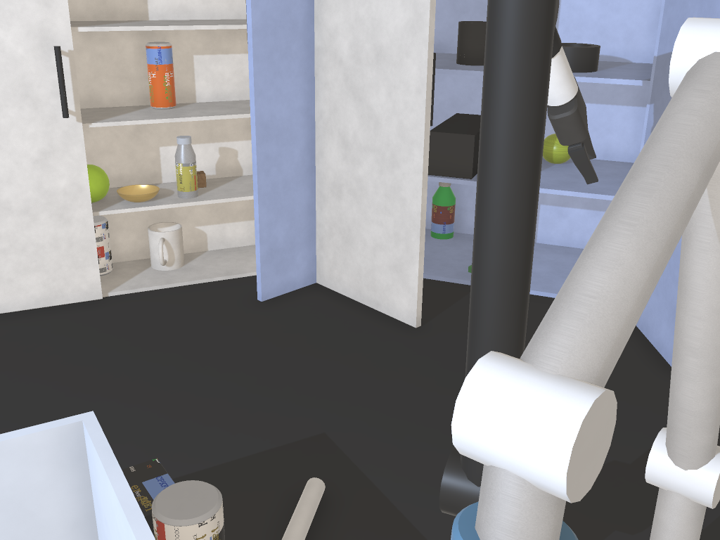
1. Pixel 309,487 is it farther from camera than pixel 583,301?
yes
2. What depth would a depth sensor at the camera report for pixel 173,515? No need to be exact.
31 inches
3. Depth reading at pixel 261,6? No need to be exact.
55 inches
